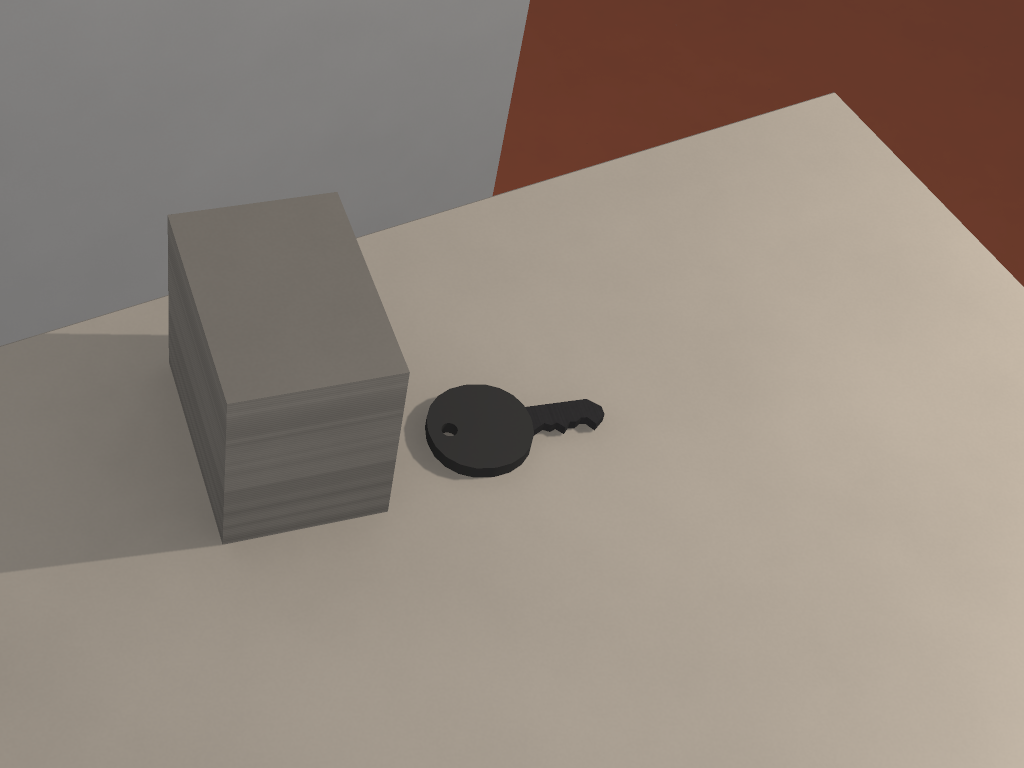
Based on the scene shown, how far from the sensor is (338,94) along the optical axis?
66.2cm

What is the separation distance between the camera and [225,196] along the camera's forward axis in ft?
2.200

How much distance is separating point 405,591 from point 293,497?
0.033 metres

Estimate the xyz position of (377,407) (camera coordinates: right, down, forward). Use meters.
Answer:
(-0.029, 0.005, 0.359)

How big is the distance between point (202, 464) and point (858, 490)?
0.522 feet

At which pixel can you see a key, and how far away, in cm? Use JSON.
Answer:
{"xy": [495, 427], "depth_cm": 40.7}

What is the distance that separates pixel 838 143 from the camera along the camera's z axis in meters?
0.502

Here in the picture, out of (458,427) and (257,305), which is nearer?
(257,305)

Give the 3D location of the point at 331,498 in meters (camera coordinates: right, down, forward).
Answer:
(-0.041, 0.026, 0.379)

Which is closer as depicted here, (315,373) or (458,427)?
(315,373)

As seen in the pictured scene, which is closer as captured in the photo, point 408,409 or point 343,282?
point 343,282

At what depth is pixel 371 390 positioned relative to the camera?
35.4 centimetres

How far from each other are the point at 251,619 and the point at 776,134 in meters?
0.227

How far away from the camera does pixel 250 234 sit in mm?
372

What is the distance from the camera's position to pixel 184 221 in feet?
1.220

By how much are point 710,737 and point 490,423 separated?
9.3cm

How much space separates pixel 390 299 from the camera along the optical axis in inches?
17.10

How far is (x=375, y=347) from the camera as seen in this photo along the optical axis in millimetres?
357
